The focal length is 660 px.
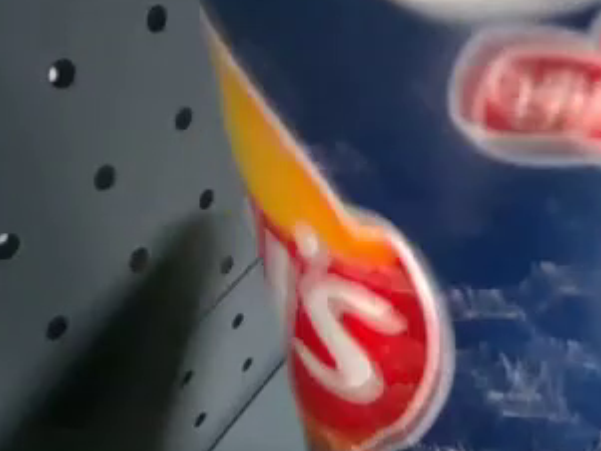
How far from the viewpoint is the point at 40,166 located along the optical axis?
128 mm

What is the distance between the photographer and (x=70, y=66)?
0.126 m

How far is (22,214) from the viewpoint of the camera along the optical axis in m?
0.128

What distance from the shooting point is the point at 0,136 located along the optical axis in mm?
120

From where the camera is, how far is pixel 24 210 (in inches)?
5.04

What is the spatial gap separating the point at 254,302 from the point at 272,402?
0.042m

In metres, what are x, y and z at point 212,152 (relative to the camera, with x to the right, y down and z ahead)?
(-0.021, -0.017, 0.166)

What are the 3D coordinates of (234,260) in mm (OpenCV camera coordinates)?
(-18, 10, 191)

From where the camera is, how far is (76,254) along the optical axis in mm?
142

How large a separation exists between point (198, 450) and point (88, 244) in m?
0.093

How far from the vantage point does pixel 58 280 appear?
0.140m

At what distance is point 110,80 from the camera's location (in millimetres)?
135

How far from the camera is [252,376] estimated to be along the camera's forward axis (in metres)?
0.222

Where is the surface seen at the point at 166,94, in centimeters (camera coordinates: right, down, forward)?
(-2.8, -2.8, 14.8)
